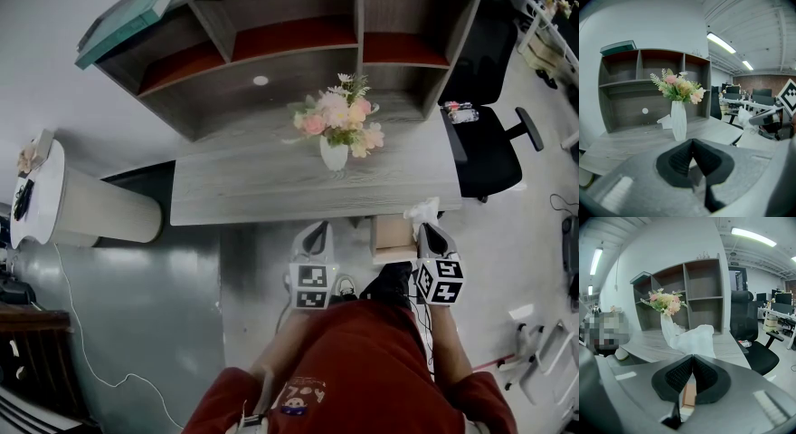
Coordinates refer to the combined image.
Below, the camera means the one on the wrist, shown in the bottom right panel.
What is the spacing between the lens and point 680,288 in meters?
0.54

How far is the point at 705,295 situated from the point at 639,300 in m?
0.74

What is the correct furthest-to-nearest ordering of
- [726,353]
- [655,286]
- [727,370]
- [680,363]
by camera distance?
1. [655,286]
2. [726,353]
3. [680,363]
4. [727,370]

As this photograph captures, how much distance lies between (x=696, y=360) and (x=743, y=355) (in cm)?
29.2

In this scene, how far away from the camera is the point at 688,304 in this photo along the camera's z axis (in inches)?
17.91

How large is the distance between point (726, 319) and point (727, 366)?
0.55 metres

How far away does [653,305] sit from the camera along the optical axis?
0.32m

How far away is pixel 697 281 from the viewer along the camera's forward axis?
0.48 m

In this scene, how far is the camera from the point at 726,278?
394 millimetres

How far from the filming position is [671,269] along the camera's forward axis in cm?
40.5

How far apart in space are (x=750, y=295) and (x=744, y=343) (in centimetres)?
63.1

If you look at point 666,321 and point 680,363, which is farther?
point 666,321

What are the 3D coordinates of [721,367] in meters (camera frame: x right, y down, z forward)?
(0.038, 0.048, 0.060)

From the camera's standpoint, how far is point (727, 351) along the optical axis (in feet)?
0.91

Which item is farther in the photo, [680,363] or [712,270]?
[712,270]

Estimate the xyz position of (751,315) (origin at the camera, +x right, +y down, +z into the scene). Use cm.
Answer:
(83.1, -12.6, 60.0)

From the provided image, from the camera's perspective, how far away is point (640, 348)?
0.39 meters

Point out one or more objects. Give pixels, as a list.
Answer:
- drawer (688, 397)
